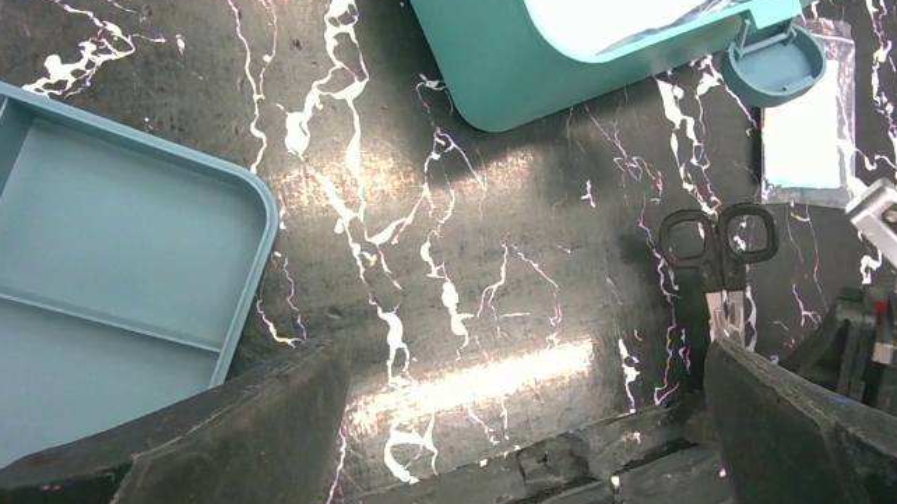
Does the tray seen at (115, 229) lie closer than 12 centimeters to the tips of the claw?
nope
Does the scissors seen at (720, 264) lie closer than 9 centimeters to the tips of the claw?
nope
